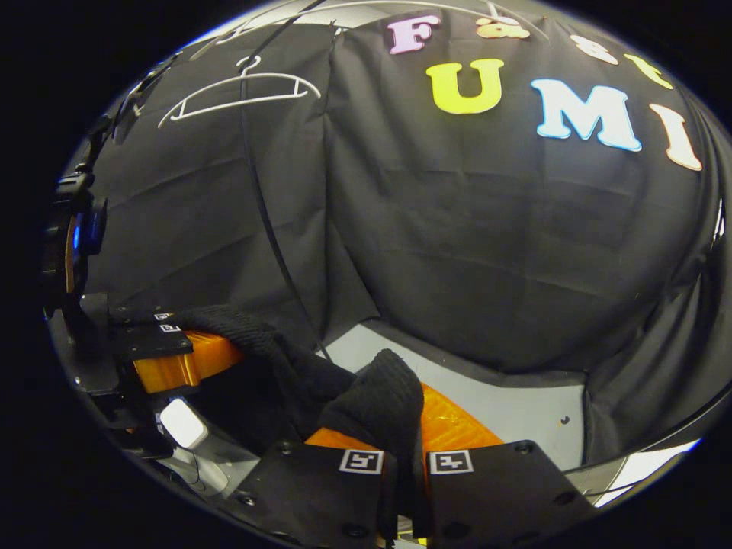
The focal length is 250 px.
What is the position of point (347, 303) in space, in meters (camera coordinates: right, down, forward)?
(-0.093, 0.157, 1.178)

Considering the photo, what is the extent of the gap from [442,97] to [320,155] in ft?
2.075

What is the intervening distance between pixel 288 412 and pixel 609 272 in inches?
35.08

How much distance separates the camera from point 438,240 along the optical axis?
84.7 cm

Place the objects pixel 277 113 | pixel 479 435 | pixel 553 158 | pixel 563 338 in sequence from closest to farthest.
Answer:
pixel 479 435 → pixel 553 158 → pixel 563 338 → pixel 277 113

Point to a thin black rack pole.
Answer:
(264, 210)

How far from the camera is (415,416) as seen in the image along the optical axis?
9.0 cm

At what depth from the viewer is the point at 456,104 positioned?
1.906ft

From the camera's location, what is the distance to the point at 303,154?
972mm

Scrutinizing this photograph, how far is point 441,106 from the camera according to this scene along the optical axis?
0.613 meters

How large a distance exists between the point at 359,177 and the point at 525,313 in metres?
0.903

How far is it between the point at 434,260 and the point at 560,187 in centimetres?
54.6

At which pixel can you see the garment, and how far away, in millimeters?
(280, 365), 142 millimeters

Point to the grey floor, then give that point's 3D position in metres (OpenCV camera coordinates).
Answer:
[524,412], at (0.516, 0.537, 0.570)

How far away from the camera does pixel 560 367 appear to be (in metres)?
0.698

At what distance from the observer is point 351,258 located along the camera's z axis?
3.780ft

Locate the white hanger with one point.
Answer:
[242, 96]

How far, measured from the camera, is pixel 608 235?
45.0 centimetres

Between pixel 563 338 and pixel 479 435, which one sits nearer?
pixel 479 435

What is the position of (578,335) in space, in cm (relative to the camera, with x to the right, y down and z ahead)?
(76.6, 25.7, 61.5)

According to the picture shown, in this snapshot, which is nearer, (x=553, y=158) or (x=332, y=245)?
(x=553, y=158)
